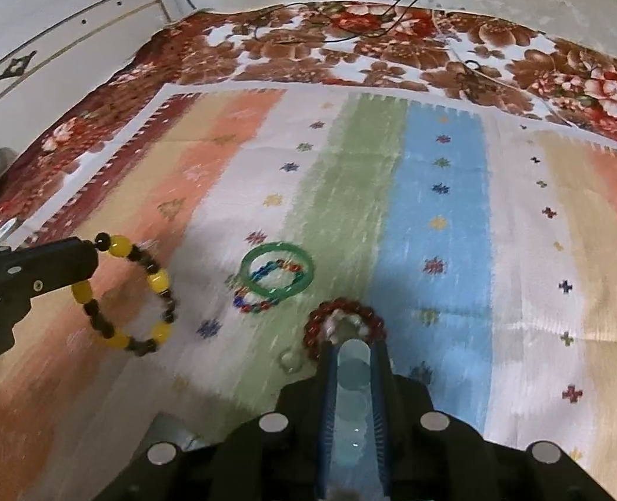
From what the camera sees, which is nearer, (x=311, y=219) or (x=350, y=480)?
(x=350, y=480)

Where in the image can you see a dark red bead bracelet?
(344,324)

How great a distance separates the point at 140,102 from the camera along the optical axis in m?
0.68

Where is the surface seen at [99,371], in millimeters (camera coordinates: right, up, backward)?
(-206, -111, -292)

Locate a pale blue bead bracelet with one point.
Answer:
(353, 398)

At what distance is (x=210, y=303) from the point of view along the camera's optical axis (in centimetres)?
33.8

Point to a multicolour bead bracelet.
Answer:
[262,301]

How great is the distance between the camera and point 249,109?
0.58m

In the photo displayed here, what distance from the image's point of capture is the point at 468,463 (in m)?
0.06

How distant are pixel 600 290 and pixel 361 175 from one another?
1.032ft

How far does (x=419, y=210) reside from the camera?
39.0 cm

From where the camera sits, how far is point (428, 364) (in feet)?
0.90

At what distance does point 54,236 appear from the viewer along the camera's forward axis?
1.421 feet

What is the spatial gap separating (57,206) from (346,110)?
1.622 ft

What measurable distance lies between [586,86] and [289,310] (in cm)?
76.8

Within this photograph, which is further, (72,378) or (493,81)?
(493,81)

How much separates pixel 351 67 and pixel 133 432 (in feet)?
2.31

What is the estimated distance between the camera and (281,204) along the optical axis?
0.42m

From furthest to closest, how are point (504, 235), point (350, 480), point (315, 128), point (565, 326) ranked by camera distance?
point (315, 128)
point (504, 235)
point (565, 326)
point (350, 480)

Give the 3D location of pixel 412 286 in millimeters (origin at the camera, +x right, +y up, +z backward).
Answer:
(97, -34, -326)
